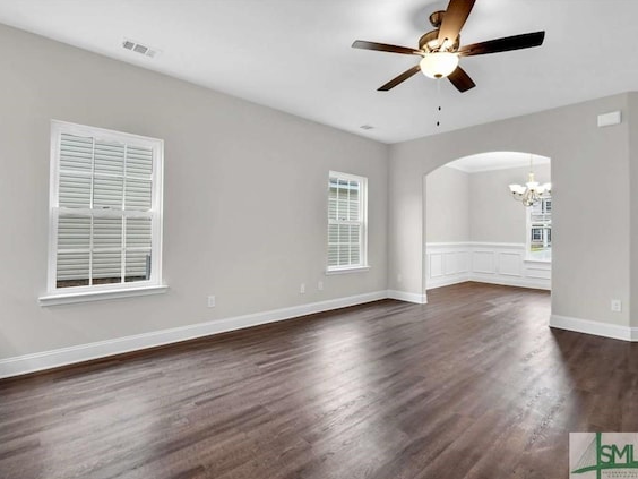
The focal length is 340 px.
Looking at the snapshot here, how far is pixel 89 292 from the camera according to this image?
3.17m

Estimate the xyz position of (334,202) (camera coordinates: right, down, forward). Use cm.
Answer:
(26, -62, 559)

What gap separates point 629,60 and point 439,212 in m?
4.94

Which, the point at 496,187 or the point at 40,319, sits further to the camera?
the point at 496,187

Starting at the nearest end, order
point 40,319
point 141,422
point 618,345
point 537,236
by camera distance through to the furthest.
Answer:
point 141,422, point 40,319, point 618,345, point 537,236

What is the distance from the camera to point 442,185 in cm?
810

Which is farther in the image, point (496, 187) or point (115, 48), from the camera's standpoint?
point (496, 187)

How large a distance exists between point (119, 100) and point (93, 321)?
7.12 feet

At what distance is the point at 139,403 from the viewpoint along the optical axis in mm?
2396

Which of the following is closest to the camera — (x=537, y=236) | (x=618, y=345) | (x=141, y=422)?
(x=141, y=422)

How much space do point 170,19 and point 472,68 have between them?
9.30 ft

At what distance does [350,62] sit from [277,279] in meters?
2.82

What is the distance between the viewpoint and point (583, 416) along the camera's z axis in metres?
2.21

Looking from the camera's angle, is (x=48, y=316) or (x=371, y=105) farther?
(x=371, y=105)

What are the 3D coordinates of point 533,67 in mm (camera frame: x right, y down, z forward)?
(2154, -1725, 3332)

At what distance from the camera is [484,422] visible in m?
2.14

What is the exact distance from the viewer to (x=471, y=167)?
27.4 ft

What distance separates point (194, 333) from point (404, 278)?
379 cm

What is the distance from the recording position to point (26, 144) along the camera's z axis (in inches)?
115

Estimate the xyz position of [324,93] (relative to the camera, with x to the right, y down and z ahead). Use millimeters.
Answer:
(66, -1770, 4066)

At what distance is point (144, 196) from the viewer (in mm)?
3584

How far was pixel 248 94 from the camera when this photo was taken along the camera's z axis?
13.6 ft

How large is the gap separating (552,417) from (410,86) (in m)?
3.36
